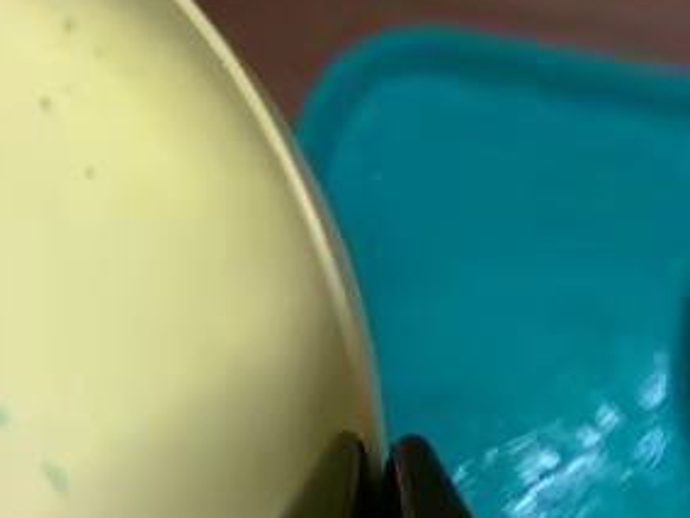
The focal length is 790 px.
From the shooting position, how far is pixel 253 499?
12.2 centimetres

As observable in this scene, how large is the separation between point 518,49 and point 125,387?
0.242m

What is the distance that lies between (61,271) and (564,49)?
0.841 ft

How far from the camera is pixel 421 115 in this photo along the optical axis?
325 millimetres

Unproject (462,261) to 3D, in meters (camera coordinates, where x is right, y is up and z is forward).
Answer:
(0.046, 0.000, 0.305)

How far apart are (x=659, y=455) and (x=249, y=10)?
24.8 cm

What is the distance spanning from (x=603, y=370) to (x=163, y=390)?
0.670ft

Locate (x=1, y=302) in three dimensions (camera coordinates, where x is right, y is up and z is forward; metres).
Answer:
(-0.058, -0.007, 0.138)

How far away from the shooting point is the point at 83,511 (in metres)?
0.133

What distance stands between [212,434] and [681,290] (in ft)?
0.734

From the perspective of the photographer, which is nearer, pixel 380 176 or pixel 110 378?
pixel 110 378

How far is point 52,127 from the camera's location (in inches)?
5.07

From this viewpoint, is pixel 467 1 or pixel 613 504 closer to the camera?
pixel 613 504

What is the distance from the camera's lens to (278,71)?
340mm

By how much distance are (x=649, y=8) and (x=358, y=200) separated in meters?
0.152

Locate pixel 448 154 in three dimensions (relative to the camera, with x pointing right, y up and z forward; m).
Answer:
(0.042, 0.043, 0.318)

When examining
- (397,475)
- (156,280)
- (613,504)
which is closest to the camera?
(397,475)

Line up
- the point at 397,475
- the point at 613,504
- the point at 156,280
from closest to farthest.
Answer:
the point at 397,475
the point at 156,280
the point at 613,504

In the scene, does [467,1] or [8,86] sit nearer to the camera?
[8,86]

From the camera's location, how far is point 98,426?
131 millimetres

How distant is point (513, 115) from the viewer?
0.320 m

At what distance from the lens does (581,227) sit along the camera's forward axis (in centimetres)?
30.3

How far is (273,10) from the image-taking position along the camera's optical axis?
349 mm
